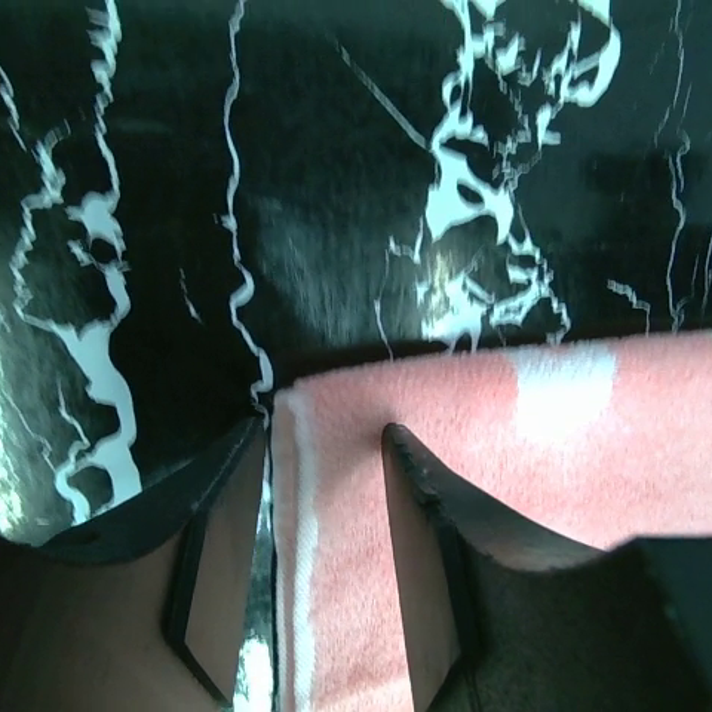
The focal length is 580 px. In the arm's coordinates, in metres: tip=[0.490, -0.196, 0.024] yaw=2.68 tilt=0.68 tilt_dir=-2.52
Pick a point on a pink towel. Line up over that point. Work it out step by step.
Pink towel: at (613, 441)
Going straight down, the gripper lands at: (315, 428)
Offset right in the picture ≈ 0.100 m
Offset up in the picture ≈ -0.015 m
Picture right, in the arm's axes = (cos(yaw), sin(yaw)) = (cos(2.68), sin(2.68)) = (-0.895, 0.445)
Picture up, in the arm's axes = (-sin(yaw), cos(yaw)) = (-0.445, -0.895)
Move = offset right × picture right + offset up × picture up = 0.100 × (-0.895, 0.445) + (-0.015) × (-0.445, -0.895) = (-0.083, 0.058) m
Goal = tip + move = (0.490, -0.196) + (-0.083, 0.058) = (0.407, -0.138) m
Length of the move = √((-0.083)² + 0.058²) = 0.101 m
Already lined up (within 0.02 m)? 0.101 ≥ 0.02, so no
